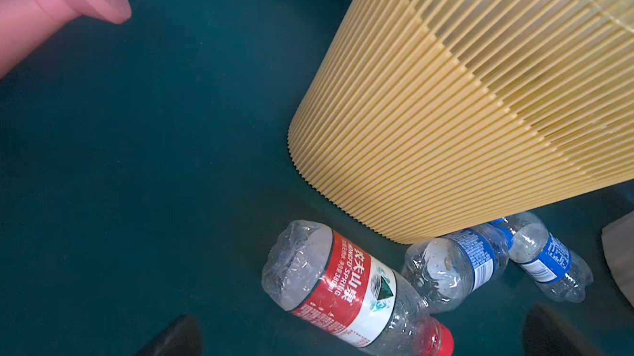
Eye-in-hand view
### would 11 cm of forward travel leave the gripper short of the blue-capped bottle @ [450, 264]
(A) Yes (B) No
(A) Yes

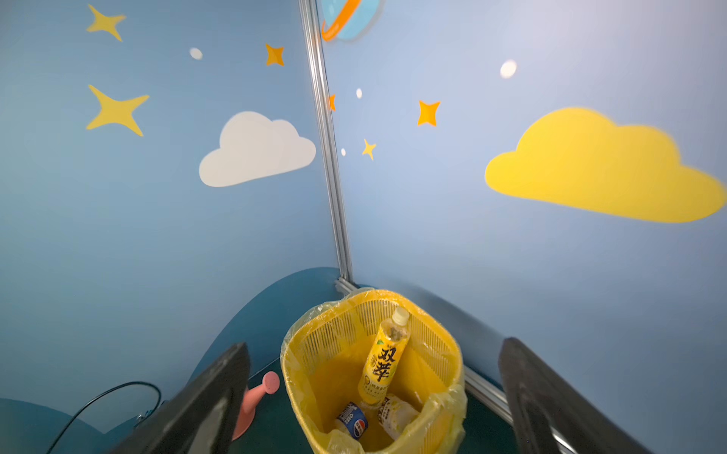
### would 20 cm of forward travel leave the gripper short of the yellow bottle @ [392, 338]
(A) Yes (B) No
(A) Yes

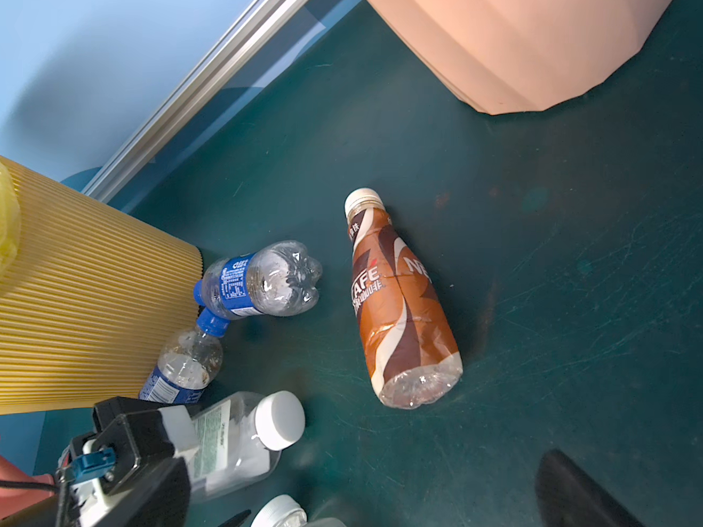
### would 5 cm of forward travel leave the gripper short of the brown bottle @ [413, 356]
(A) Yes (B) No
(A) Yes

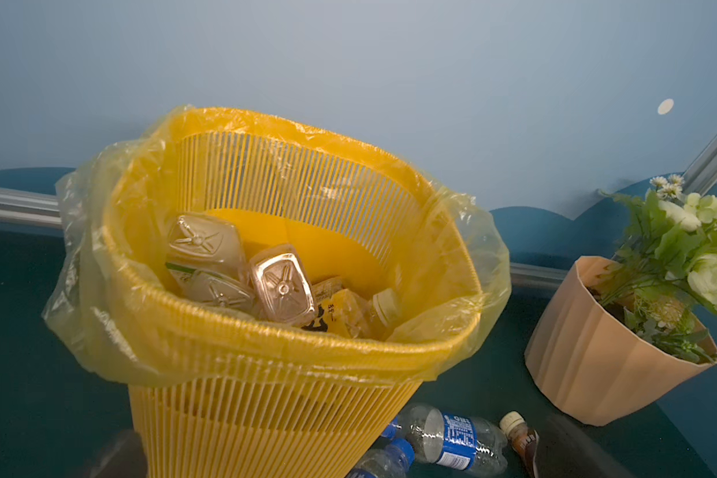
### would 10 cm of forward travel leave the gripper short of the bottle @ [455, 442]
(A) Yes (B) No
(A) Yes

